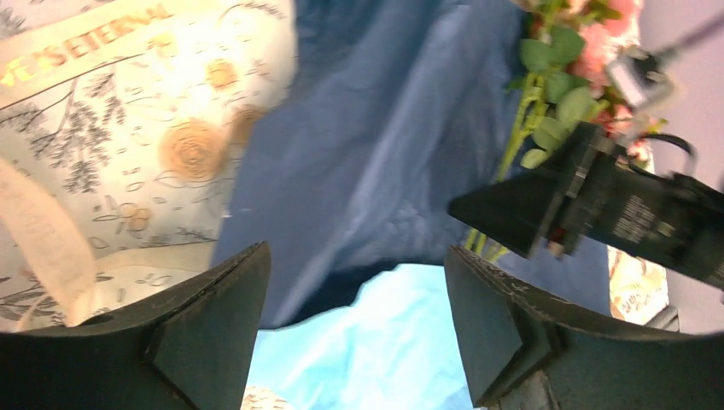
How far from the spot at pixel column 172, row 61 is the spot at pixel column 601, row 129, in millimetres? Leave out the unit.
274

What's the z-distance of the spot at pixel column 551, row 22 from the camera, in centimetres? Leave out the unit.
40.5

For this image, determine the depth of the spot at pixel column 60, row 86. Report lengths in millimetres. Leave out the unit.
194

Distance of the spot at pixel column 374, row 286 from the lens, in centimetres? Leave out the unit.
27.7

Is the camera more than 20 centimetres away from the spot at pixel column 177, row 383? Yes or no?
No.

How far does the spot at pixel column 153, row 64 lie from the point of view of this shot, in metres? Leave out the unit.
0.219

